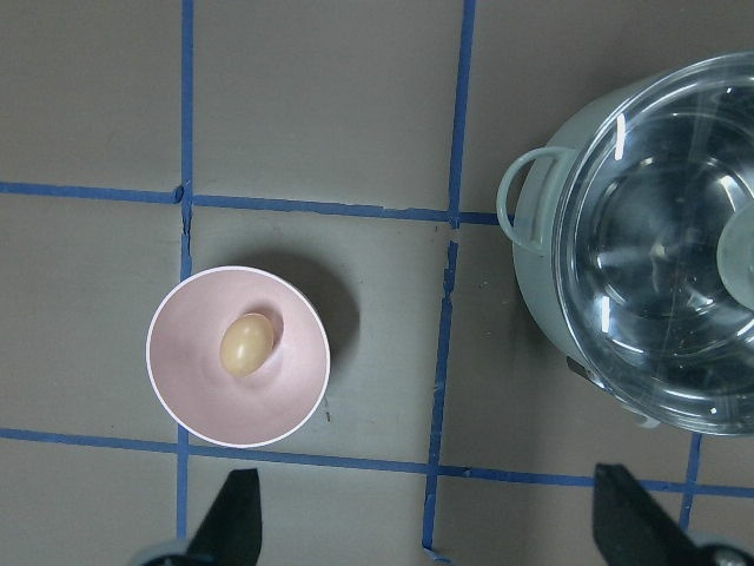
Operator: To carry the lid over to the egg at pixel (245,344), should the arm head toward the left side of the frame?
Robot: Yes
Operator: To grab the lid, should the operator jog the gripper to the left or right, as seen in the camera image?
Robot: Right
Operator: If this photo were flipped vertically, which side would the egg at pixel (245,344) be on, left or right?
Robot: Left
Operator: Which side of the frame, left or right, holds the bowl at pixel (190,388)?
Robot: Left
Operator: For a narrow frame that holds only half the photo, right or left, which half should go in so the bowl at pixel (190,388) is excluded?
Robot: Right
